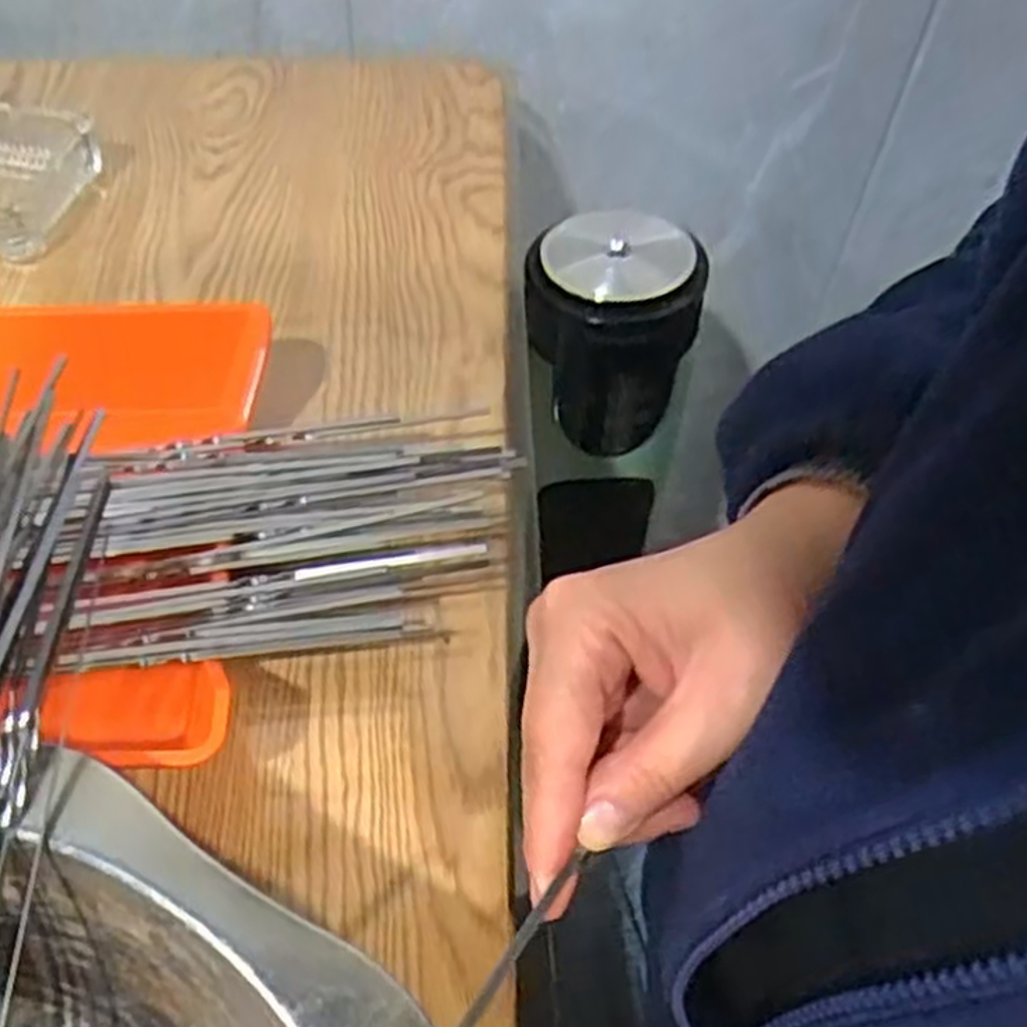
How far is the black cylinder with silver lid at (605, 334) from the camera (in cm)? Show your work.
Endpoints: (616, 210), (616, 460)
True size ≈ 17.3 cm
Apparent size = 460 - 210 = 250 px
Focal length ≈ 990 px
Depth = focal length × true size / apparent size = 990 × 17.3 / 250 = 68.5 cm
